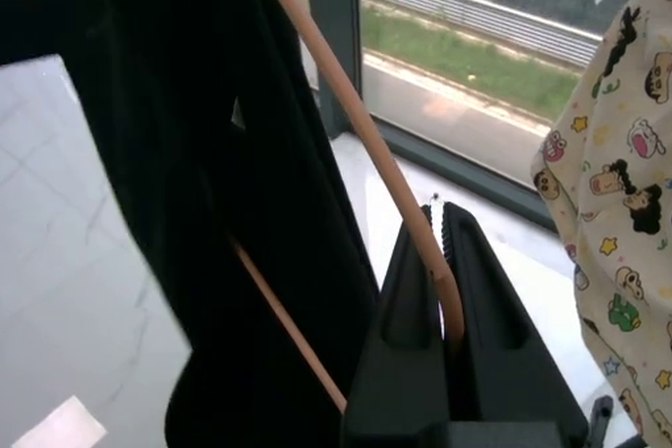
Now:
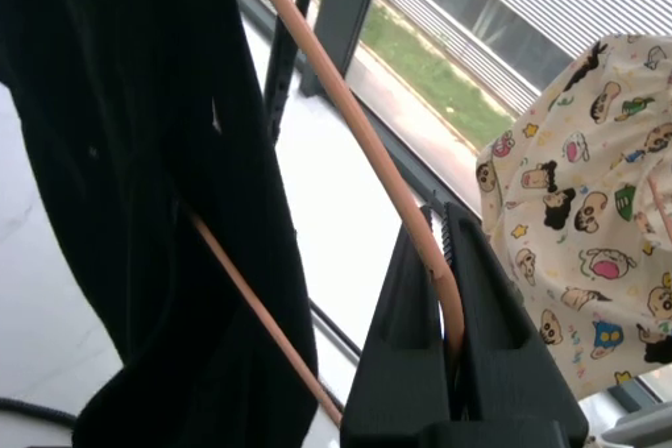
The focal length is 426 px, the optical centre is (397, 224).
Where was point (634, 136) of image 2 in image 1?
out of view
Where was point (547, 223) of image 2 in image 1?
[637, 228]
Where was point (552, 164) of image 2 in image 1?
[621, 163]
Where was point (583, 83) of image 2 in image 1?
[625, 61]
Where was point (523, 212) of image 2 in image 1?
[605, 223]
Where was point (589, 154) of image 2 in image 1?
[664, 146]
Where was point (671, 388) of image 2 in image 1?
out of view
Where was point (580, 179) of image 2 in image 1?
[662, 174]
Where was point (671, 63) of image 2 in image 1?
out of view
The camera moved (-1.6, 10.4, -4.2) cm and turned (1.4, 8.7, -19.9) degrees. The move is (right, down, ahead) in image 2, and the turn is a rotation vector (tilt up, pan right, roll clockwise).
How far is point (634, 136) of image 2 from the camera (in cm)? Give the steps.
Match in image 1: out of view, so can't triangulate
Depth ≈ 47.9 cm
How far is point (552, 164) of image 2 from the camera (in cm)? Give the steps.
Match in image 1: (621, 163)
Lens distortion: small
Without the rotation = (621, 163) rotated by (-1.4, -8.7, 19.9) degrees = (550, 241)
Parallax in y = 241 - 164 = 77 px
Pixels from centre = 241 - 224 = 17 px
Depth = (focal length × move down - pixels from centre × move ahead) / parallax = (426 × 10.4 - 17 × (-4.2)) / 77 = (4430.4 - (-71.4)) / 77 = 4501.8 / 77 = 58.5 cm
